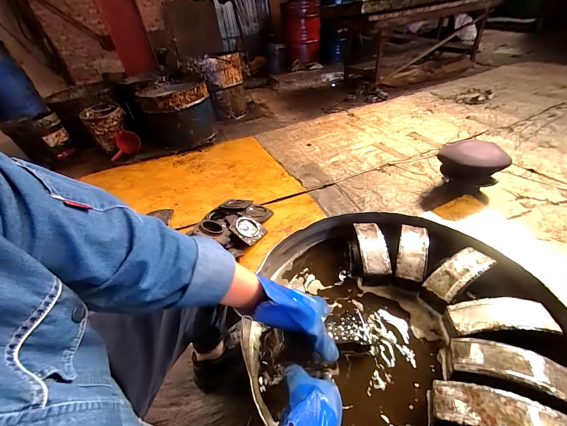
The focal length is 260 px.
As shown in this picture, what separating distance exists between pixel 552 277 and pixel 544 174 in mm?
985

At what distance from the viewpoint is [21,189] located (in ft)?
0.716

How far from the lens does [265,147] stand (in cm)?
256.9

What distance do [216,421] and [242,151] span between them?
85.77 inches

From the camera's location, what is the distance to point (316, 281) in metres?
0.651

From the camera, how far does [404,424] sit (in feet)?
1.394

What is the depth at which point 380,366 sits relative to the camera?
49.1 cm

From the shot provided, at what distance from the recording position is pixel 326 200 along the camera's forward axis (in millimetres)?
1592

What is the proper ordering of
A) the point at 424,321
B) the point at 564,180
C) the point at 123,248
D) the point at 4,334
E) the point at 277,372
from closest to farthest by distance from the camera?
the point at 4,334, the point at 123,248, the point at 277,372, the point at 424,321, the point at 564,180

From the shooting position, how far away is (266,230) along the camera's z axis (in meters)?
1.384

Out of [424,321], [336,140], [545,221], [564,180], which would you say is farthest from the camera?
[336,140]

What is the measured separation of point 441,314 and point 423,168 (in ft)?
4.903

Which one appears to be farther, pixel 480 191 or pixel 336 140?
pixel 336 140

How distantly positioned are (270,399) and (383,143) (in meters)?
2.232

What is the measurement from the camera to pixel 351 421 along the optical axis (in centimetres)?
43.1

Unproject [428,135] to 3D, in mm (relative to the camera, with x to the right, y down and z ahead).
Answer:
(1318, -706, 2386)

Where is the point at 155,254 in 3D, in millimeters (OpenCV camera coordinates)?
(-162, 52, 332)

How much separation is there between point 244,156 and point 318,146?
0.701 m

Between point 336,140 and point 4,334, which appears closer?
point 4,334

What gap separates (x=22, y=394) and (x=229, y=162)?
2262 millimetres

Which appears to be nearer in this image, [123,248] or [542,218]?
[123,248]

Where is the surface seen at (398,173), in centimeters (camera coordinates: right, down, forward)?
(76.8, -26.2, 175.1)

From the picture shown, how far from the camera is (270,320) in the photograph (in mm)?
422
